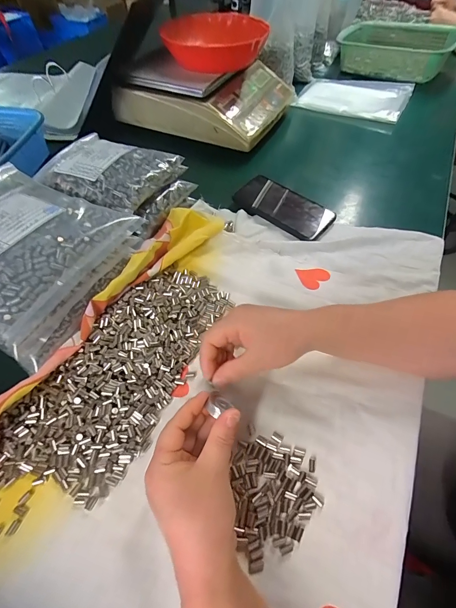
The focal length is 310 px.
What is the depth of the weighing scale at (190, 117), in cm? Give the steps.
Opposite edges: (118, 121), (292, 88)
Physical size parallel to the image plane ≈ 39.2 cm
Apparent size = √((292 − 118)² + (121 − 88)²) = 177 px
Distance = focal length × physical size ÷ apparent size = 310 × 39.2 ÷ 177 = 68.7 cm
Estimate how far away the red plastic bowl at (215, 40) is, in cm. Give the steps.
Opposite edges: (159, 34), (269, 34)
Physical size parallel to the image plane ≈ 22.4 cm
Apparent size = 269 − 159 = 110 px
Distance = focal length × physical size ÷ apparent size = 310 × 22.4 ÷ 110 = 63.1 cm
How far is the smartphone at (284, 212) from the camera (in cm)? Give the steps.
Opposite edges: (239, 188), (327, 228)
Physical size parallel to the image plane ≈ 15.9 cm
Apparent size = √((327 − 239)² + (228 − 188)²) = 97 px
Distance = focal length × physical size ÷ apparent size = 310 × 15.9 ÷ 97 = 50.8 cm
